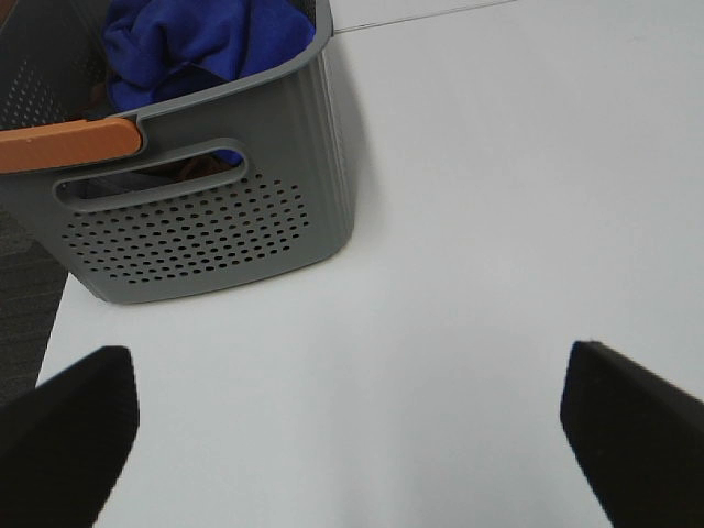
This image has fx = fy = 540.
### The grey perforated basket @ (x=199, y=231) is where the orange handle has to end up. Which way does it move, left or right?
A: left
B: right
B

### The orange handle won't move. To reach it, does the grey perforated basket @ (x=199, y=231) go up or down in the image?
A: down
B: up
B

